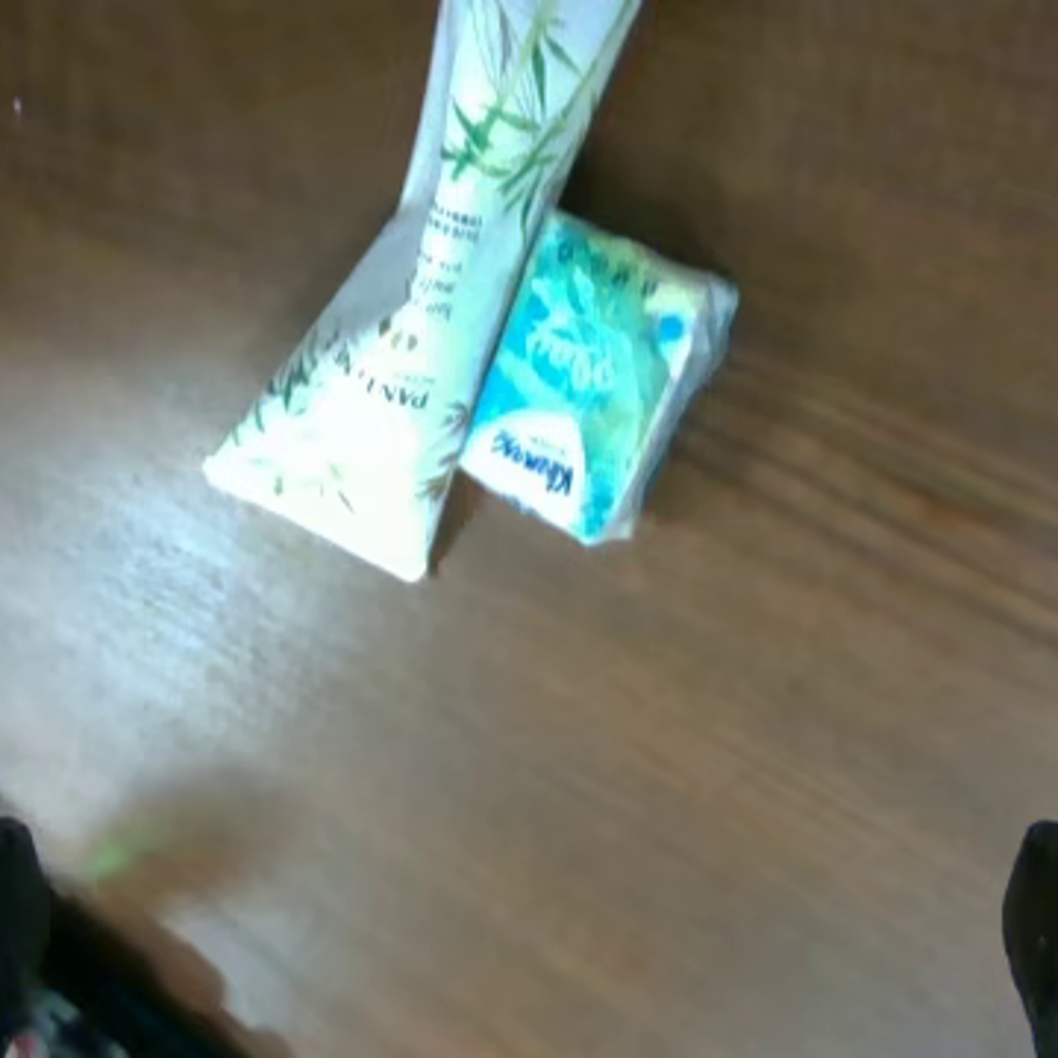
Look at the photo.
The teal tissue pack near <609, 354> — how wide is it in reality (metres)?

0.052 metres

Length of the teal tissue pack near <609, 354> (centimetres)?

7.3 centimetres

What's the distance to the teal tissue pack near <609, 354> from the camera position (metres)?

0.238 metres

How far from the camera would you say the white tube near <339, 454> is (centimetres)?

27.6 centimetres

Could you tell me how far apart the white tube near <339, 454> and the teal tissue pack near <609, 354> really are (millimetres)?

86 millimetres

